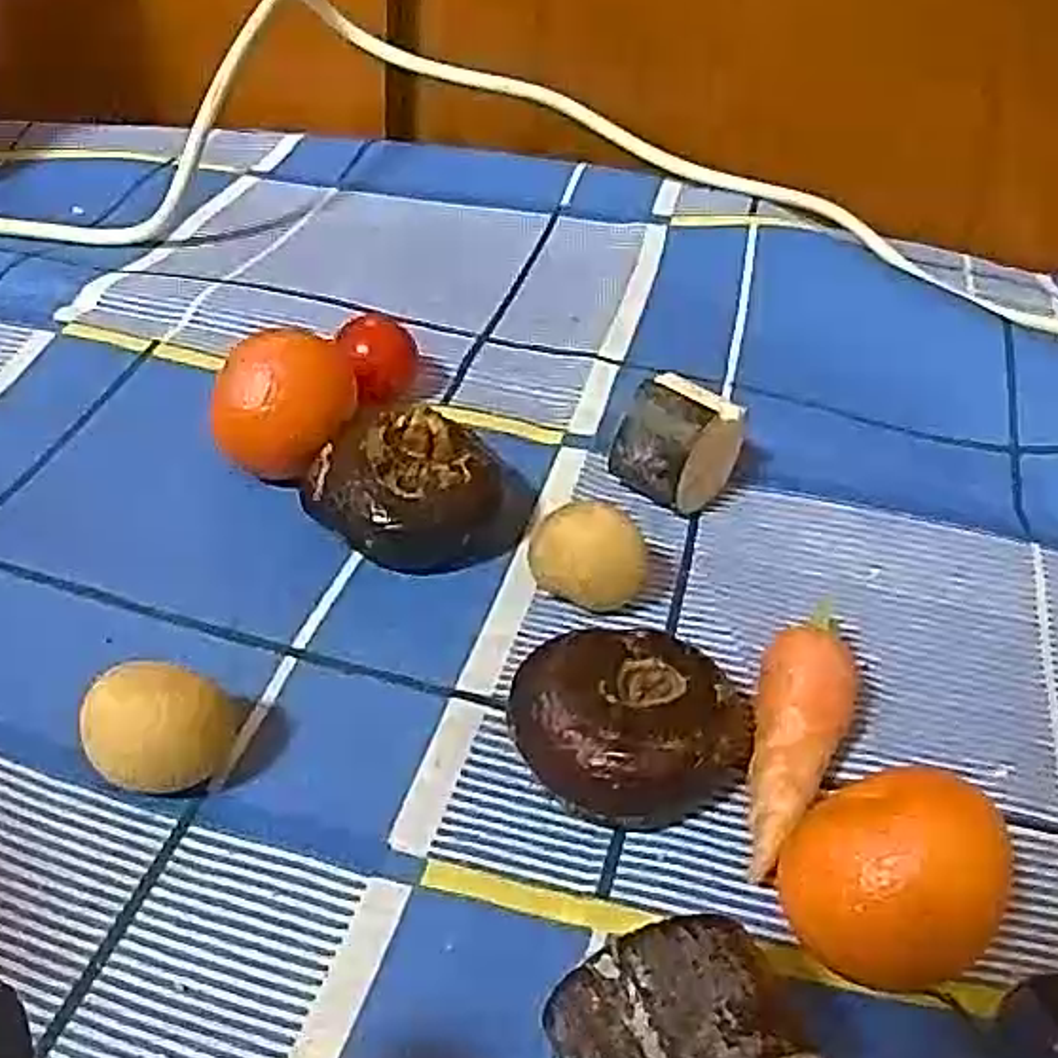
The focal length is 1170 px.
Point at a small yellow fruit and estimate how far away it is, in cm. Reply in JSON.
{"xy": [158, 725], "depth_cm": 20.6}
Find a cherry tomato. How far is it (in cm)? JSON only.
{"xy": [380, 347], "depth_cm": 31.7}
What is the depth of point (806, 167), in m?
0.48
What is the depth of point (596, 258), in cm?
41.4
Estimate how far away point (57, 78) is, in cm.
52.6
